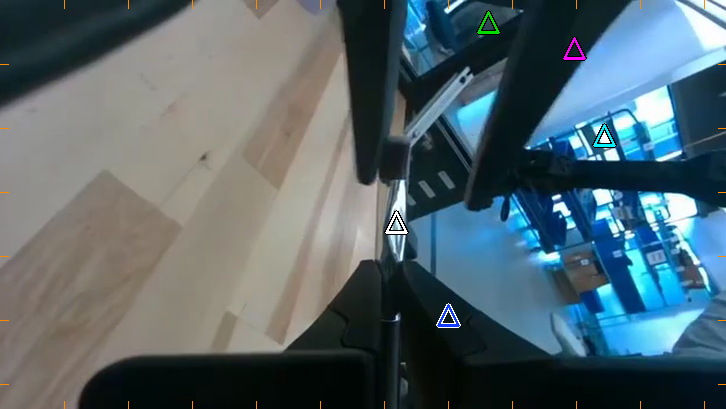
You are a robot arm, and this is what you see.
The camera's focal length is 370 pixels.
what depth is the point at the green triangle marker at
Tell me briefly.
I'd estimate 326.1 centimeters.

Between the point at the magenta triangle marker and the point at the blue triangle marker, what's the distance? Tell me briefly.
The distance is about 6.2 centimeters.

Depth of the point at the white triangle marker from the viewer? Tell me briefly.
About 10.9 centimeters from the camera.

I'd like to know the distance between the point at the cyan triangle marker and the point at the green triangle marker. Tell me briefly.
199.8 centimeters

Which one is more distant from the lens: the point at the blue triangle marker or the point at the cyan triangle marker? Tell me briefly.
The point at the cyan triangle marker sits farther back.

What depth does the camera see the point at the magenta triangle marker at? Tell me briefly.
The depth is 7.9 centimeters.

